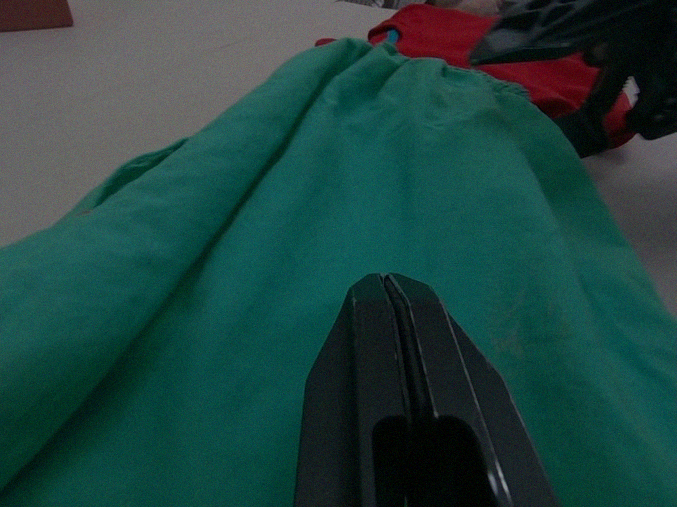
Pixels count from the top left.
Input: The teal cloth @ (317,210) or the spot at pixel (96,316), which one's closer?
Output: the spot at pixel (96,316)
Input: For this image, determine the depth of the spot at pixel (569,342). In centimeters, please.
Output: 9.2 cm
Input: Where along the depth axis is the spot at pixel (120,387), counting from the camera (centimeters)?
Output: 8.8 cm
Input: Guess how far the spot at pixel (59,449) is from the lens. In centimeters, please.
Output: 7.9 cm
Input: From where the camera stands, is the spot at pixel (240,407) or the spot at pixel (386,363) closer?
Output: the spot at pixel (386,363)
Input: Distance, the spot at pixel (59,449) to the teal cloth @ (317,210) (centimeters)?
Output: 9.2 cm
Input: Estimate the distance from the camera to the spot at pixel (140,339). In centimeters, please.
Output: 9.6 cm
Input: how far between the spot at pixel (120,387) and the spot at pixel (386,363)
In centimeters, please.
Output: 6.1 cm
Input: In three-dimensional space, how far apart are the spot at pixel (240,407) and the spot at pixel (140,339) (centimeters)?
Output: 3.0 cm
